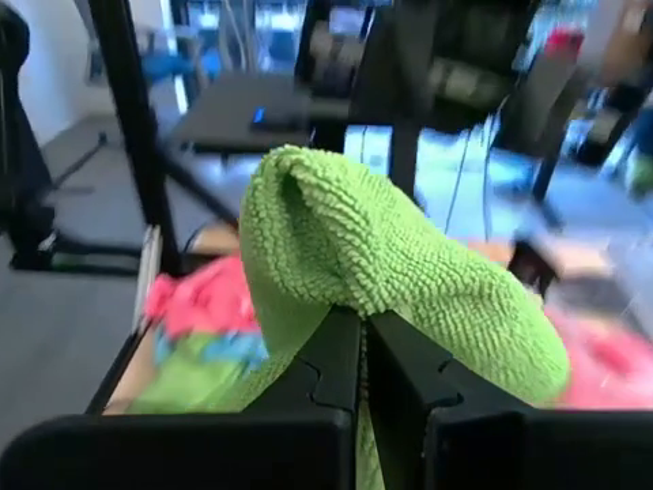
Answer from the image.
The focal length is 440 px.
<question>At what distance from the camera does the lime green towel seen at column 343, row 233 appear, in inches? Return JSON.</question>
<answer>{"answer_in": 3.9}</answer>
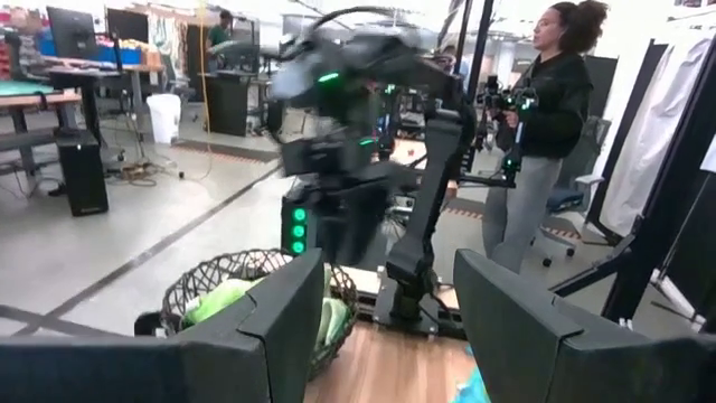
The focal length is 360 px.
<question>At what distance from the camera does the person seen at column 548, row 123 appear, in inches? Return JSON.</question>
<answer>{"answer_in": 64.5}</answer>
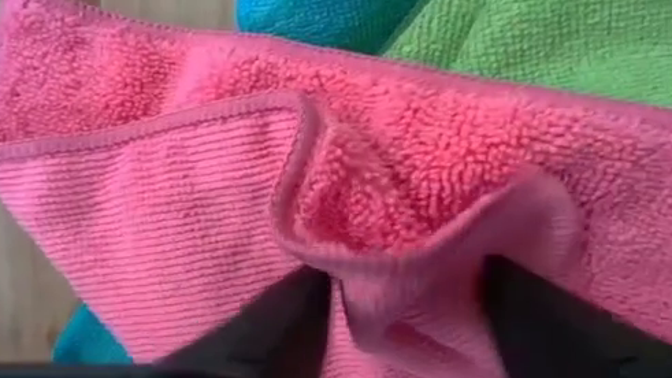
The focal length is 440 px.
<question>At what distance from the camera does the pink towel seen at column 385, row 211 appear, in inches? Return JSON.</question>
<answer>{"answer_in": 4.0}</answer>
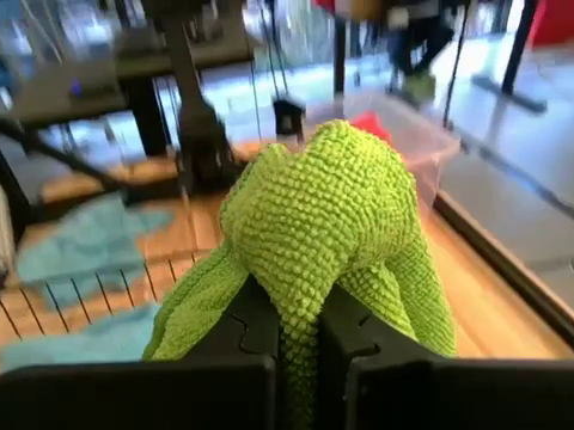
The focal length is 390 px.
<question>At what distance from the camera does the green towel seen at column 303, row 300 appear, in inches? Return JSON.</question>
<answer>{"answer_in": 3.1}</answer>
